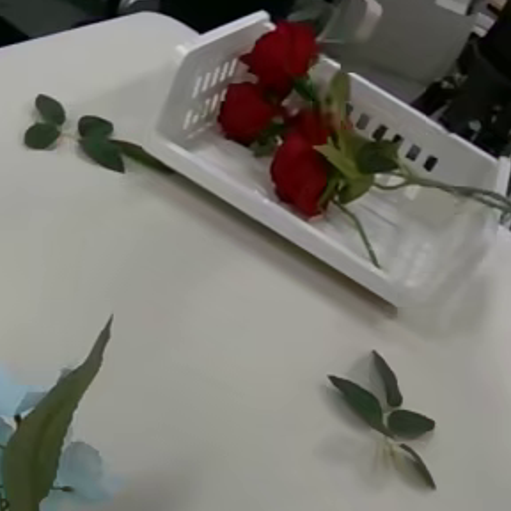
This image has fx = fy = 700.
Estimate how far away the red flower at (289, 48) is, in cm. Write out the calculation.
Actual size ≈ 7.7 cm
Opposite edges: (259, 79), (309, 28)
Apparent size = √((309 - 259)² + (79 - 28)²) = 71 px
Distance from the camera = focal length × actual size / apparent size = 700 × 7.7 / 71 = 75.9 cm
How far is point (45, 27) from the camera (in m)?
2.146
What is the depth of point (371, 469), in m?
0.565
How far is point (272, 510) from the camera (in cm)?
49.7
